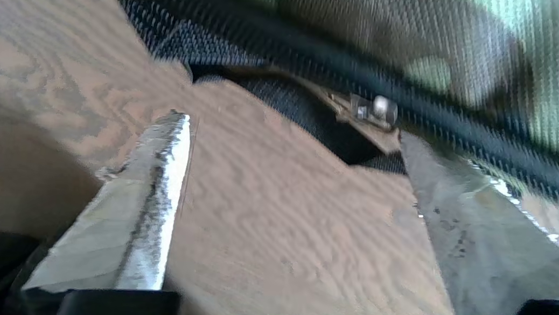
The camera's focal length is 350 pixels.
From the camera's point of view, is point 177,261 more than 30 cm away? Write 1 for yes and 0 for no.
1
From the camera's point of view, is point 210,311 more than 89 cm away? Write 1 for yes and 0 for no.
0
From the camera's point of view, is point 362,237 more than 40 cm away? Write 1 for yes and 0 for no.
0
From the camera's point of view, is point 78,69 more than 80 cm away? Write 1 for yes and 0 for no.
0
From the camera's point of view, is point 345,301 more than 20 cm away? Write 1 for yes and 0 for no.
1
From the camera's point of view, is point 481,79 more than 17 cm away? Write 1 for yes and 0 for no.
0
